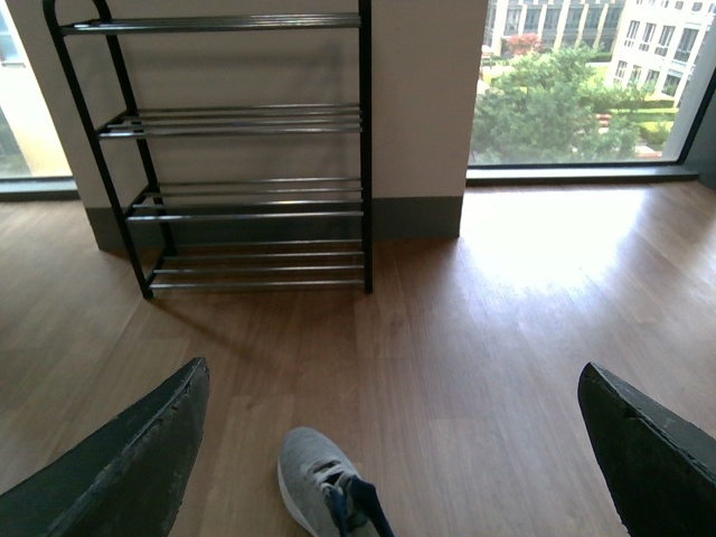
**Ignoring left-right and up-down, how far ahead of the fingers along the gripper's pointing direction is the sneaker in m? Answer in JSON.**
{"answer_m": 0.213}

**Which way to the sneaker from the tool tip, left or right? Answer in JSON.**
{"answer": "left"}

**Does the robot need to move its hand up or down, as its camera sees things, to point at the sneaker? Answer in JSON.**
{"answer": "down"}

